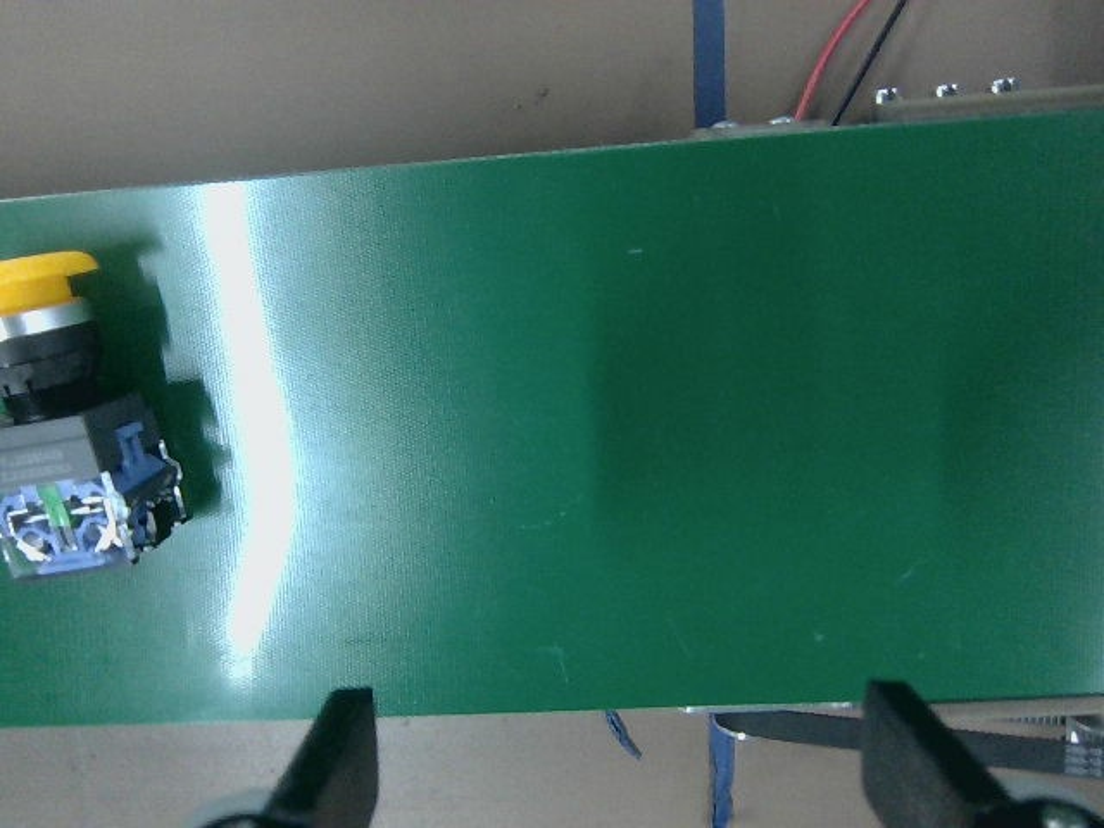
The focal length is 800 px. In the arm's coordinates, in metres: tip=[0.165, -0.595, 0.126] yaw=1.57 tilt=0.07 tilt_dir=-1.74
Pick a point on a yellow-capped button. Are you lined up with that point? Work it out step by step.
Yellow-capped button: pixel (31, 280)
Spot straight below the gripper: (616, 612)
Gap right in the picture: about -0.141 m
Gap up in the picture: about 0.091 m
Picture right, in the arm's axes = (cos(yaw), sin(yaw)) = (cos(1.57), sin(1.57)) = (0.001, 1.000)
Picture up, in the arm's axes = (-sin(yaw), cos(yaw)) = (-1.000, 0.001)
Move = gap right * picture right + gap up * picture up = -0.141 * (0.001, 1.000) + 0.091 * (-1.000, 0.001) = (-0.091, -0.141) m
Goal = tip + move = (0.165, -0.595) + (-0.091, -0.141) = (0.074, -0.736) m
Distance to move = sqrt((-0.091)^2 + (-0.141)^2) = 0.168 m
Lined up (within 0.02 m)? 0.168 >= 0.02, so no
